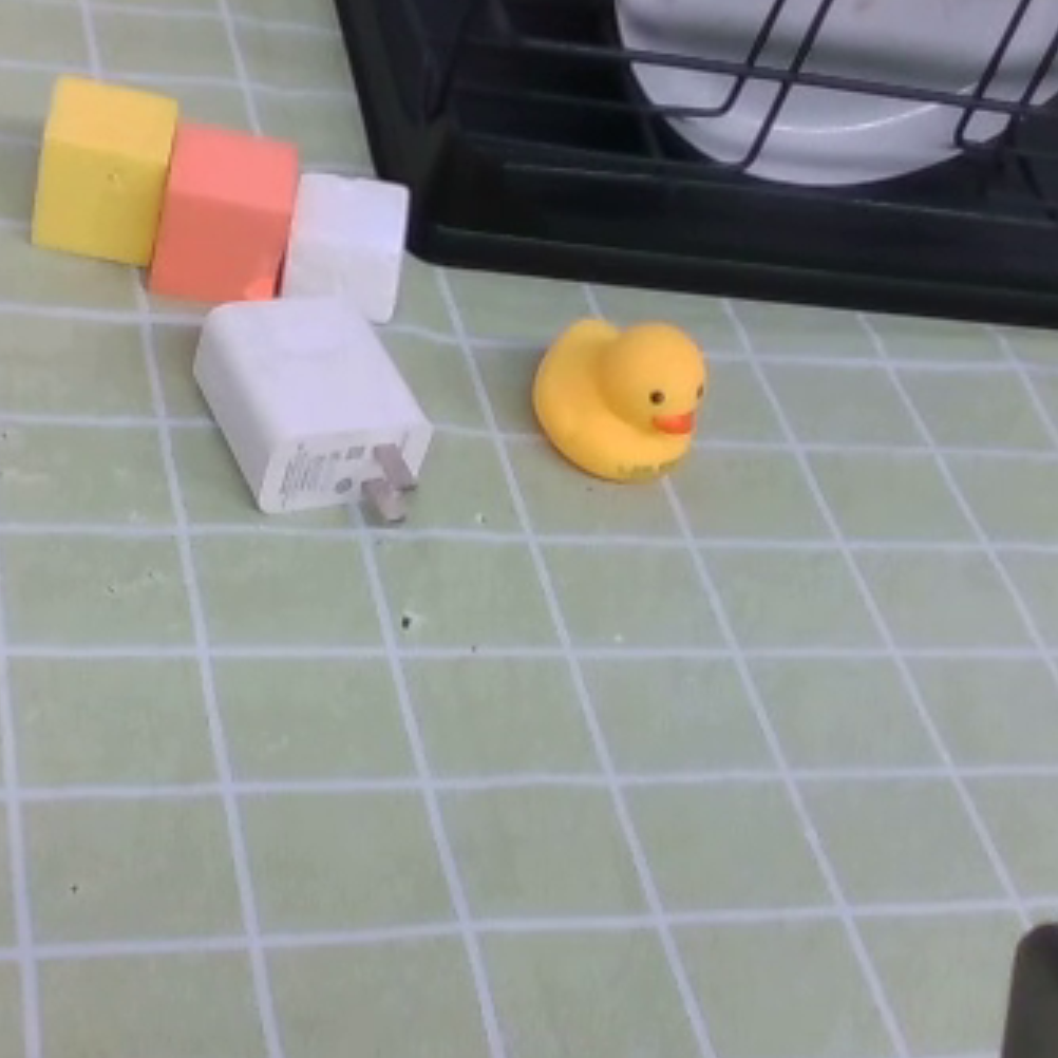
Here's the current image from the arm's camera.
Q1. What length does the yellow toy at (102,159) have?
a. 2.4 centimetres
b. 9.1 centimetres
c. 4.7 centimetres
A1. c

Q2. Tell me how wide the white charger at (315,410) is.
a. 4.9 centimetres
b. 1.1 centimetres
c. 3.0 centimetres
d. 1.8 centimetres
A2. a

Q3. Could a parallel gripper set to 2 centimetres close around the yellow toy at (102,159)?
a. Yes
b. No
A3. b

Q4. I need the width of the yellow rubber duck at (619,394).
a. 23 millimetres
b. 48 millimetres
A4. b

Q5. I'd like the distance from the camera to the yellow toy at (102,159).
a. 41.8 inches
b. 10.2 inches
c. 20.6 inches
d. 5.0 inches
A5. c

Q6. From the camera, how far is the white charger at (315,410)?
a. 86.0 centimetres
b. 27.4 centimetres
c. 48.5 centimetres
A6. c

